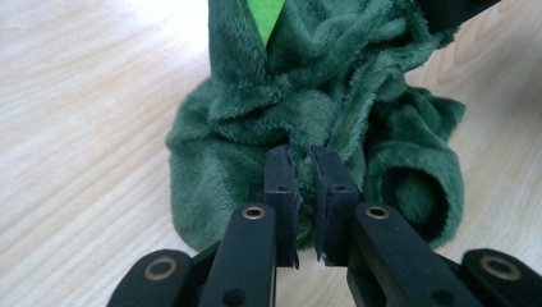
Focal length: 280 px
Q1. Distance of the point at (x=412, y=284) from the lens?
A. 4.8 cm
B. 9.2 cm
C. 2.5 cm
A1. A. 4.8 cm

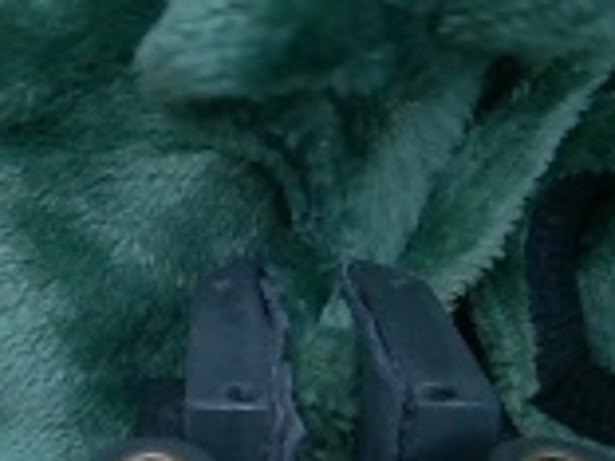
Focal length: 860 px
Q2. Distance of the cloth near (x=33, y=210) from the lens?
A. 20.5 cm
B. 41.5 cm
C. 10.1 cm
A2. C. 10.1 cm

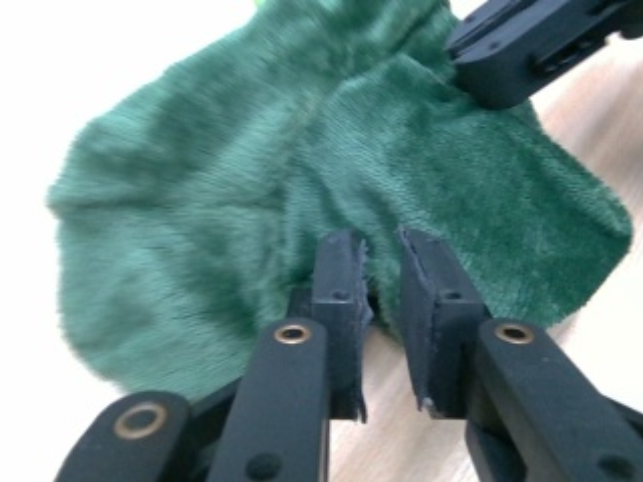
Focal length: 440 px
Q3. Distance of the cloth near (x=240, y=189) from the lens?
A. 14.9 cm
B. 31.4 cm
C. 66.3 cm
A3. A. 14.9 cm

